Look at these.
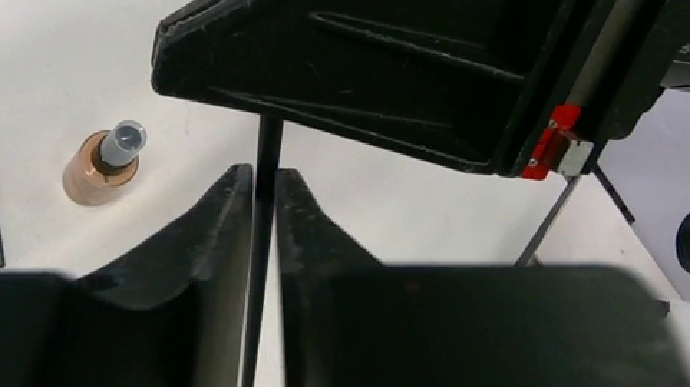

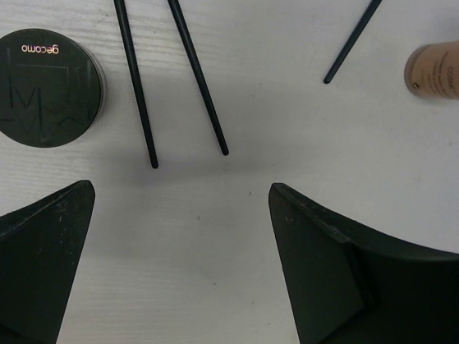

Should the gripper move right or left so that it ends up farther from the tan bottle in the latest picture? left
